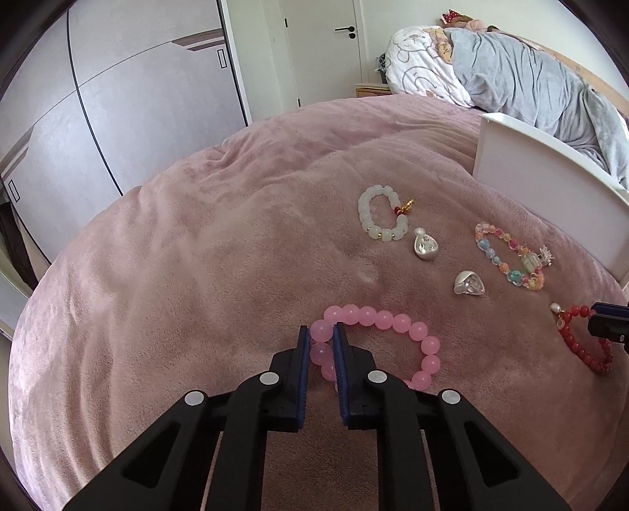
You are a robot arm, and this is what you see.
**Where in the image do you see a pink blanket, and how far from the camera (in m)?**
(197, 256), 0.19m

